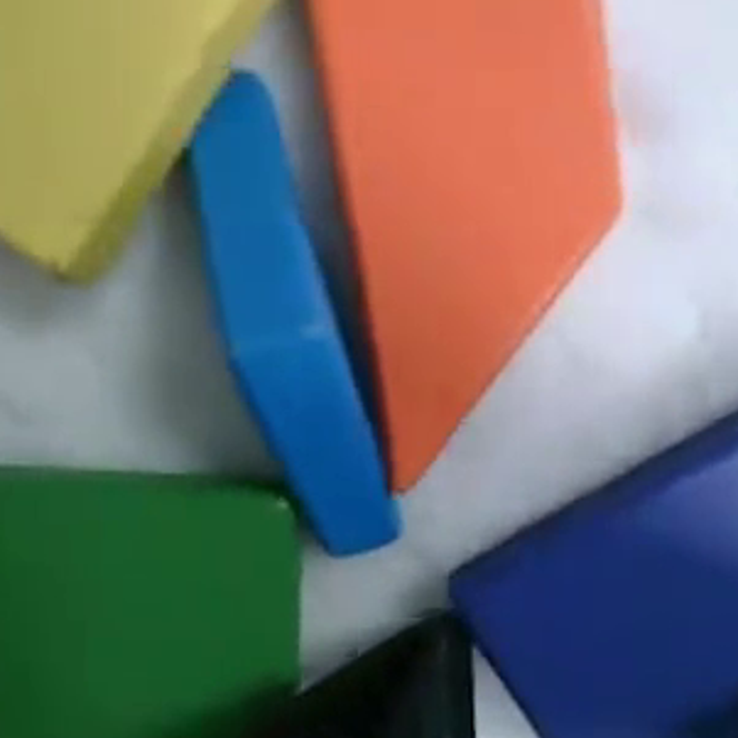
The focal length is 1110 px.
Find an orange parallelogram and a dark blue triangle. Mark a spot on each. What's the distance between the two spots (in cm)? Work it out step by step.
Orange parallelogram: pixel (457, 23), depth ≈ 9.9 cm
Dark blue triangle: pixel (638, 616), depth ≈ 11.2 cm
Difference across the image ≈ 5.7 cm
Depth difference = 11.2 - 9.9 = 1.3 cm
Straight-line distance = sqrt(difference across the image^2 + depth difference^2) = sqrt(5.7^2 + 1.3^2) = 5.8 cm
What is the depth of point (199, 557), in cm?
11.0
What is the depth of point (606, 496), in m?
0.111
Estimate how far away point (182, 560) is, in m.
0.110
